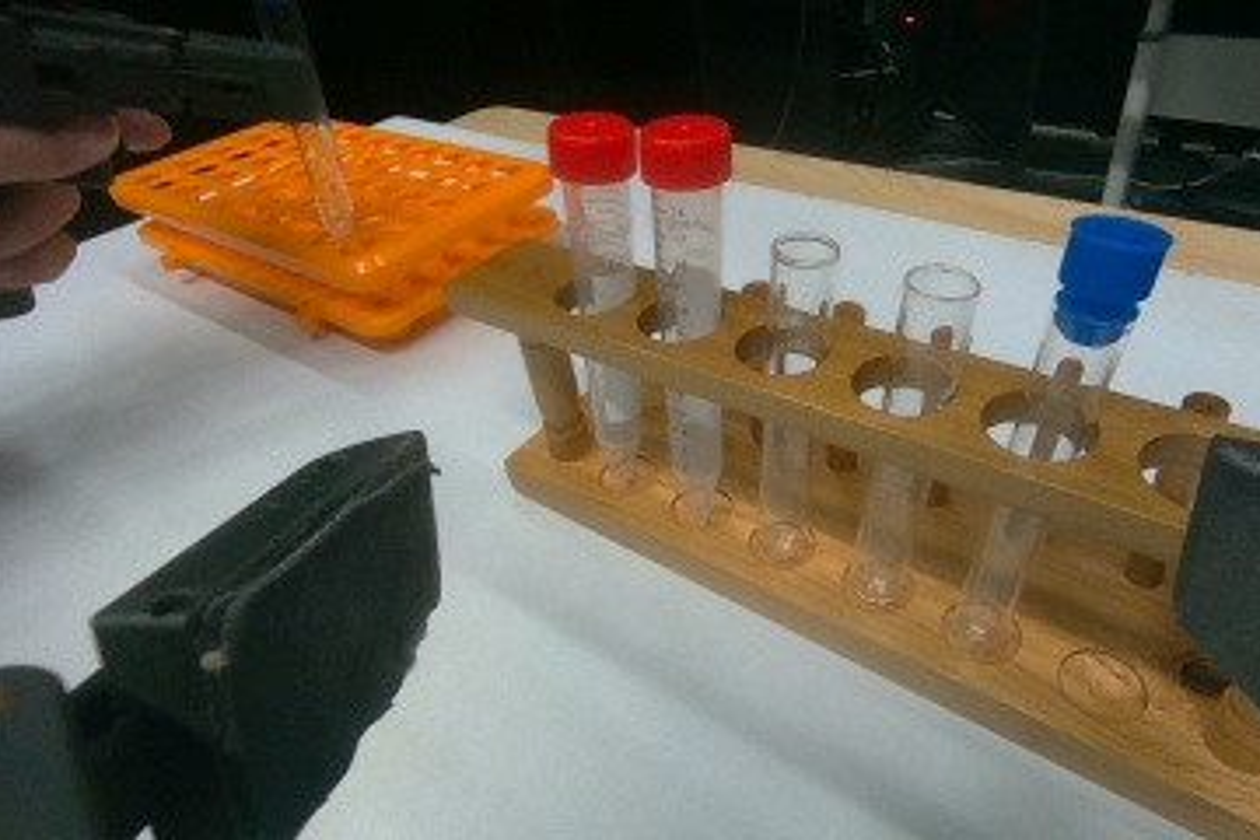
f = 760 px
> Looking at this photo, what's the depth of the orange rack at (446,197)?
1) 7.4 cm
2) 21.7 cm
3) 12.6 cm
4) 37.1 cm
4) 37.1 cm
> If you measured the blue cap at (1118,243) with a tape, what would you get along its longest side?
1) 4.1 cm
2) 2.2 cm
2) 2.2 cm
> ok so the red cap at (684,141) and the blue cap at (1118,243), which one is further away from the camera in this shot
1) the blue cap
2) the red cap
2) the red cap
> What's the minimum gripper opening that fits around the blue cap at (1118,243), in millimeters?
15 mm
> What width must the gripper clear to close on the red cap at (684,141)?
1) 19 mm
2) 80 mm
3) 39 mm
1) 19 mm
